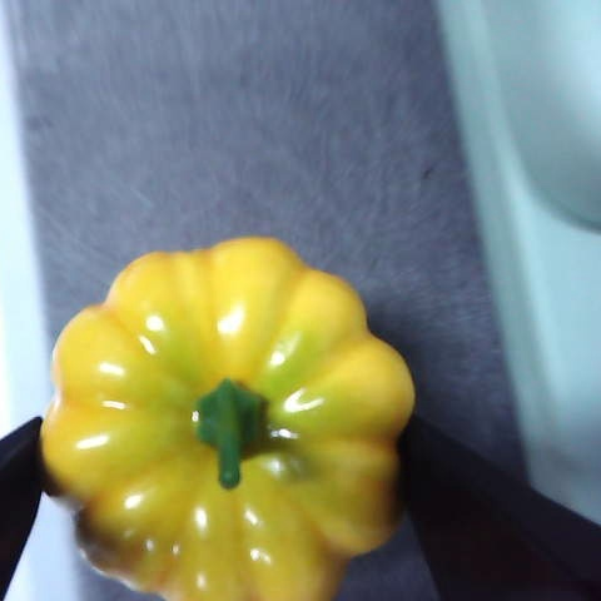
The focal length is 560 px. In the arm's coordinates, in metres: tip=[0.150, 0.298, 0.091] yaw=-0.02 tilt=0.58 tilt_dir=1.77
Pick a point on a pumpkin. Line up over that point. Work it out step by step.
Pumpkin: at (229, 363)
Spot straight below the gripper: (224, 434)
Error right in the image ≈ 0.003 m
Error up in the image ≈ 0.014 m
Image right, in the arm's axes = (cos(yaw), sin(yaw)) = (cos(-0.02), sin(-0.02)) = (1.000, -0.020)
Image up, in the arm's axes = (-sin(yaw), cos(yaw)) = (0.020, 1.000)
Move = error right × image right + error up × image up = 0.003 × (1.000, -0.020) + 0.014 × (0.020, 1.000) = (0.003, 0.014) m
Target = tip + move = (0.150, 0.298) + (0.003, 0.014) = (0.153, 0.312) m
Distance to move = √(0.003² + 0.014²) = 0.014 m
Lined up before the move (within 0.02 m)? 0.014 < 0.02, so yes
